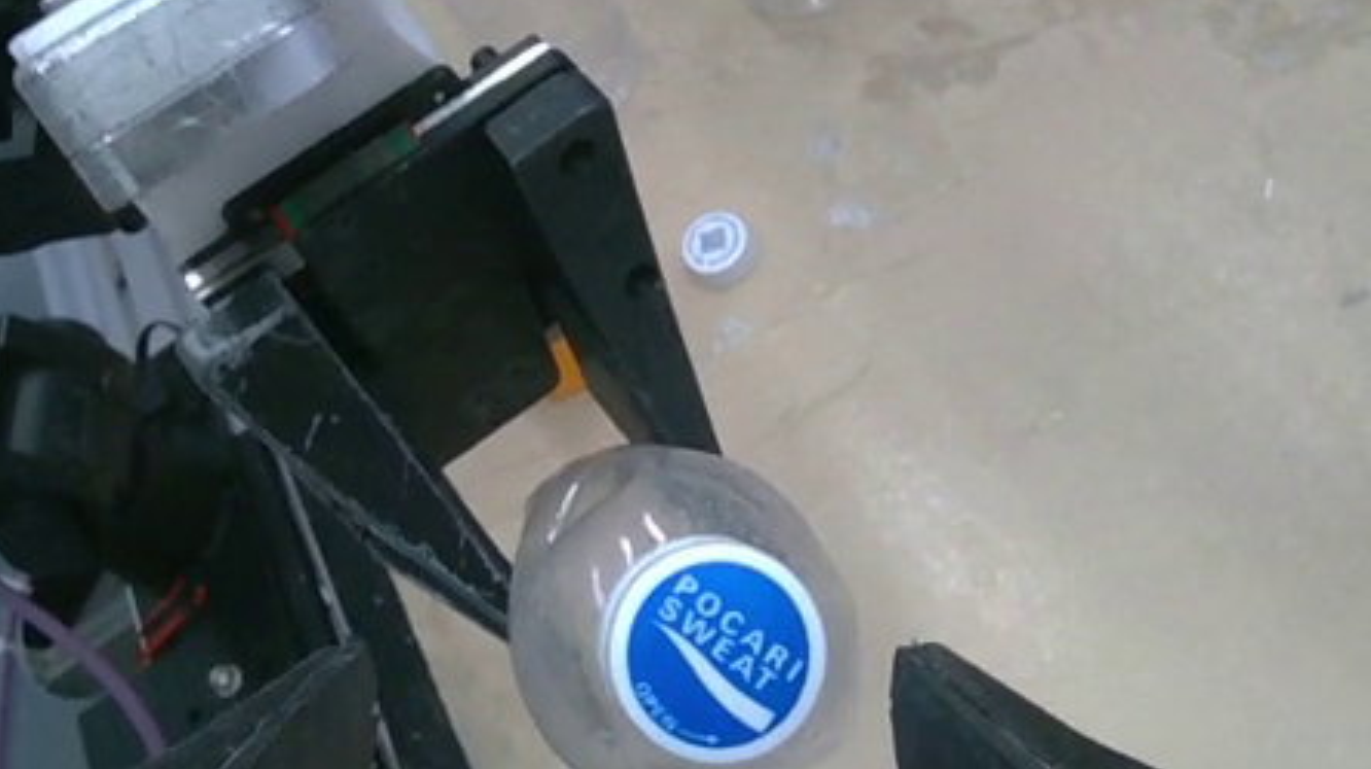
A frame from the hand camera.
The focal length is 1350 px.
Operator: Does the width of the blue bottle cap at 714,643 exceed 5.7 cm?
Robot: no
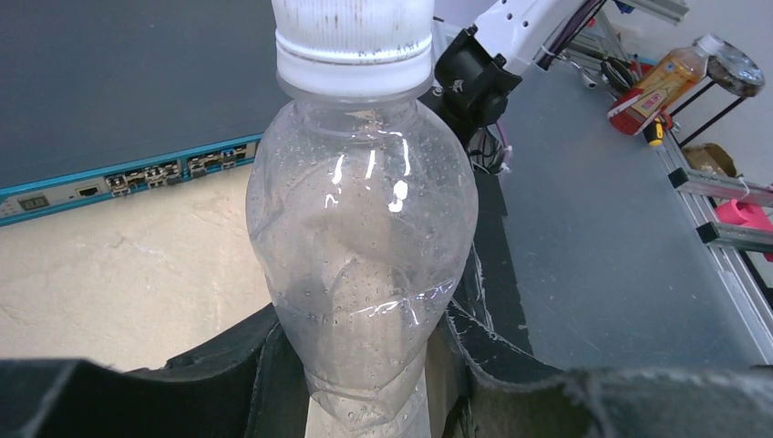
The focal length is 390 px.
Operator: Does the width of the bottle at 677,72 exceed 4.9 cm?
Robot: yes
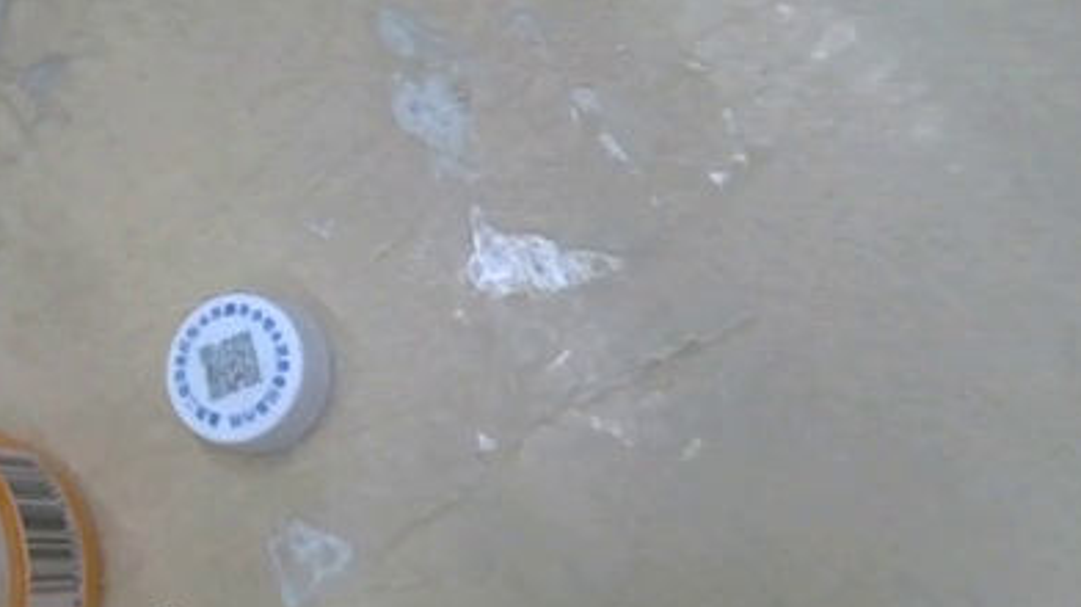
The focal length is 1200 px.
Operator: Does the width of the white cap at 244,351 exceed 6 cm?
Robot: no
